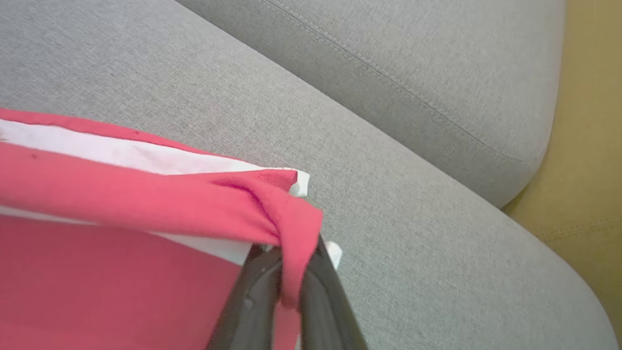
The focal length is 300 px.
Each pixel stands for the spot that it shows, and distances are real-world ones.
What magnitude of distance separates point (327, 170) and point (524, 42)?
1.394 feet

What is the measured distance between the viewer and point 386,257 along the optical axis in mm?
218

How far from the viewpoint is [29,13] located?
206 millimetres

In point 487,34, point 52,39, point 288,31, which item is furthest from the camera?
point 487,34

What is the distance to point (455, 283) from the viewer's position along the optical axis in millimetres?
231

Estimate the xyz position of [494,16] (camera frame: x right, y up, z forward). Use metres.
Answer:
(0.264, 0.229, 0.458)

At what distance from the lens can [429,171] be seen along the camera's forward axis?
0.946 ft

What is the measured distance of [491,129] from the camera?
382mm

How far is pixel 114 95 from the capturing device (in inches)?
7.83

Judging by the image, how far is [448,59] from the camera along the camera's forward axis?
15.12 inches

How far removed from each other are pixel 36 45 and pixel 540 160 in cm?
53.8

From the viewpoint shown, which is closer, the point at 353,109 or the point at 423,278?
the point at 423,278

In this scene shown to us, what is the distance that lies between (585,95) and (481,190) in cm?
21.5

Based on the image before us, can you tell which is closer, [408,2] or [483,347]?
[483,347]

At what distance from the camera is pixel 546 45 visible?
0.496 meters

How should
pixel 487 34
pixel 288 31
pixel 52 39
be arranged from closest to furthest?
pixel 52 39
pixel 288 31
pixel 487 34

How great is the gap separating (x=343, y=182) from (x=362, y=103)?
17.2cm

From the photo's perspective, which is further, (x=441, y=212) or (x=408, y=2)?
(x=408, y=2)

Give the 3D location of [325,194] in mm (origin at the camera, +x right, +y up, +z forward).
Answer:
(10, -15, 224)

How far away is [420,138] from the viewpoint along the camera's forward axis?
0.383 m

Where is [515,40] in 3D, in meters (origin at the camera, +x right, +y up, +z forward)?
(0.293, 0.192, 0.455)

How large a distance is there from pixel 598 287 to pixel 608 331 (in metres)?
0.106

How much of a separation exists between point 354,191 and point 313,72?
197 millimetres
